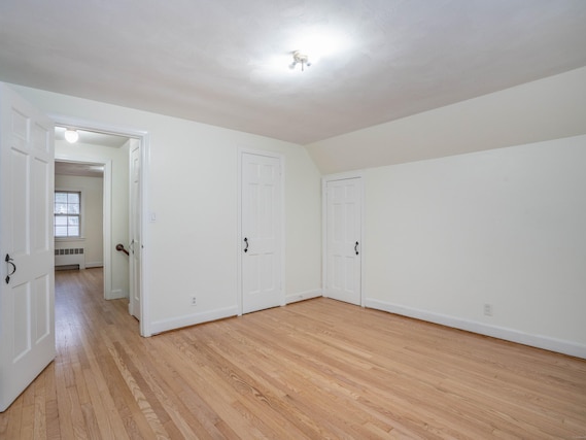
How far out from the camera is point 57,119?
278cm

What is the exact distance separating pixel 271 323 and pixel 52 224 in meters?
2.64

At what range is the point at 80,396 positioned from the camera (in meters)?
2.20

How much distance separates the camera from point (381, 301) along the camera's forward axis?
4514 millimetres

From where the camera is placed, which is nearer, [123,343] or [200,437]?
[200,437]

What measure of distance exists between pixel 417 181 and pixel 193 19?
3.39m

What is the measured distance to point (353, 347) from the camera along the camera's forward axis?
318 cm

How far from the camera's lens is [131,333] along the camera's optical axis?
3446mm

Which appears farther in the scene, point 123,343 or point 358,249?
point 358,249

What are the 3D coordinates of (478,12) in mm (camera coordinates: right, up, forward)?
(1074, 1206, 1802)

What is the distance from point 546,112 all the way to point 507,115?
295 millimetres

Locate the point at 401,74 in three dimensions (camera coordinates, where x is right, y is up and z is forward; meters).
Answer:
(0.90, 1.21, 2.55)

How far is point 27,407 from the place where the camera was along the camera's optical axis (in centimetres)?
204

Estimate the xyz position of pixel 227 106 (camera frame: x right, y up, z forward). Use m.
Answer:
(-0.72, 1.23, 3.23)

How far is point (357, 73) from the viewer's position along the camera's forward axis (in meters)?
2.52

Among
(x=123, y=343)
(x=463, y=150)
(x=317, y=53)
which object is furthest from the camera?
(x=463, y=150)

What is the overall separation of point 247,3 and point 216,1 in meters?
0.17

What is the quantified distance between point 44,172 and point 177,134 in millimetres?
1451

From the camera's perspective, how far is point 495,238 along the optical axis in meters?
3.55

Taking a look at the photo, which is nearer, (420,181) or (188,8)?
(188,8)

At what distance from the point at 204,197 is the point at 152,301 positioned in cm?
139

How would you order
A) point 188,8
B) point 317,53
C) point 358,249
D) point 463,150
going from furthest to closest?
point 358,249 > point 463,150 > point 317,53 > point 188,8

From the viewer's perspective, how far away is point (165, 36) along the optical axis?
1.95m
